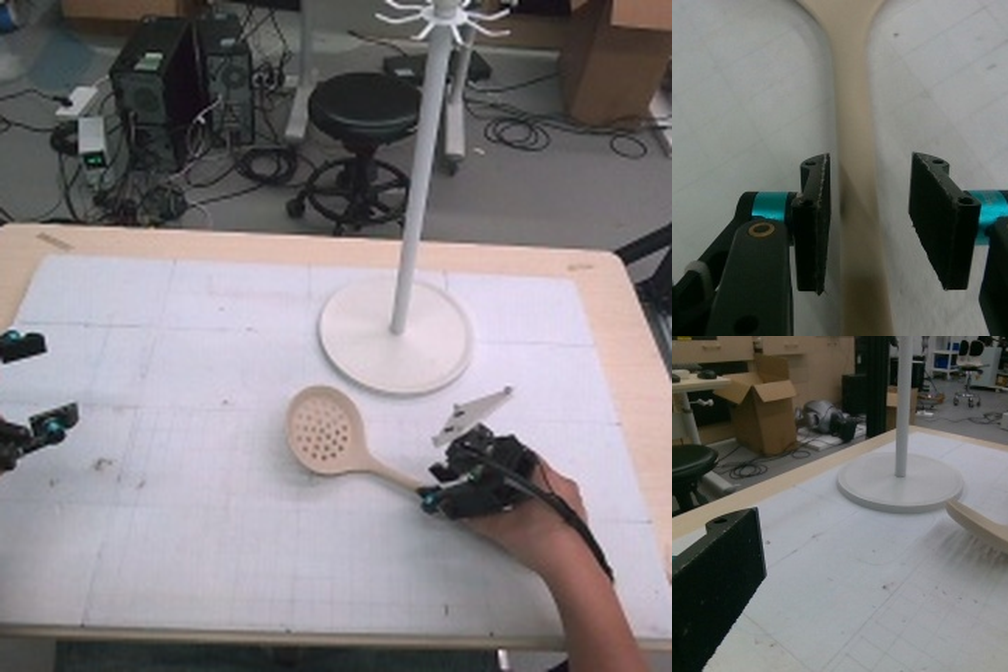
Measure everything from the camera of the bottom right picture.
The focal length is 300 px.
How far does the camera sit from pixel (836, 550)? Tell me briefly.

About 0.36 m.

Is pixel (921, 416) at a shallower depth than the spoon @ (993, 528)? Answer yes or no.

no

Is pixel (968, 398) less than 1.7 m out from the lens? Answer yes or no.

no

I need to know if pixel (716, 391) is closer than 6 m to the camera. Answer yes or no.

yes

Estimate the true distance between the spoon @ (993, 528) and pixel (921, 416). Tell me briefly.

Looks like 3.16 m.

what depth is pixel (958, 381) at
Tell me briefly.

Close to 4.18 m.

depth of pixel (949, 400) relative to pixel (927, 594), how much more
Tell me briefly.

By about 3.43 m.

